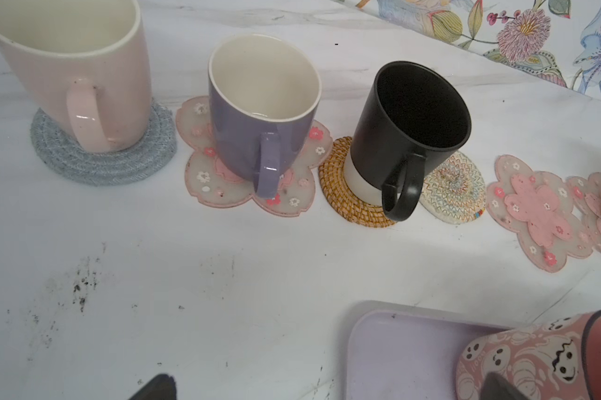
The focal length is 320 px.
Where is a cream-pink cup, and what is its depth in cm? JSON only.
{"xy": [60, 18], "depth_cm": 21.9}
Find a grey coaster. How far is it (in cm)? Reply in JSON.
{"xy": [125, 166], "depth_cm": 26.5}
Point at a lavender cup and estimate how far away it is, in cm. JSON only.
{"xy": [263, 75], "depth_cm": 28.1}
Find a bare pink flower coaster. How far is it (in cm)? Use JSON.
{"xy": [596, 188], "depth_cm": 46.7}
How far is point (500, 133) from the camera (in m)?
0.456
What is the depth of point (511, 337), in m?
0.236
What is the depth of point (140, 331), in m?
0.221
